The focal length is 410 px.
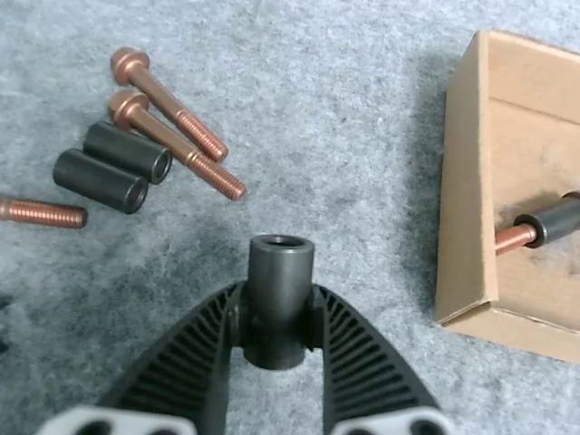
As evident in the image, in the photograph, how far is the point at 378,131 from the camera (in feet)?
0.72

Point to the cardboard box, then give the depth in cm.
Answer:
[464, 181], 18.1 cm

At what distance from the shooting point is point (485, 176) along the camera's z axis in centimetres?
16.7

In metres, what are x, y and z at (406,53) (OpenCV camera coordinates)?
(0.066, -0.103, 0.256)

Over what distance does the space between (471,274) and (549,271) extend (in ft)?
0.23

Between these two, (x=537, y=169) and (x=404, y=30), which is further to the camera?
(x=404, y=30)

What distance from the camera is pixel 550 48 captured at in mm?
215

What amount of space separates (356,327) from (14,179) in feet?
0.51

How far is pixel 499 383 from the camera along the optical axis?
16.9cm

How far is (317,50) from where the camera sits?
0.793 ft

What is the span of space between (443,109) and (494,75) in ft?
0.10

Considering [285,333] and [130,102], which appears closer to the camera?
[285,333]

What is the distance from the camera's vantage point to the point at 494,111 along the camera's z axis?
243 mm

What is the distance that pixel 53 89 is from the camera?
19.5 centimetres

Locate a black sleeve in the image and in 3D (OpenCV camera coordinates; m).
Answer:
(279,290), at (-0.006, 0.021, 0.117)

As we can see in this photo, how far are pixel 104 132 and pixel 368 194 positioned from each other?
12.2 centimetres

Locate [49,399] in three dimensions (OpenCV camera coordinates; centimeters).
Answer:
(-8.6, 6.2, 13.9)

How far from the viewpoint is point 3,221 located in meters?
0.16
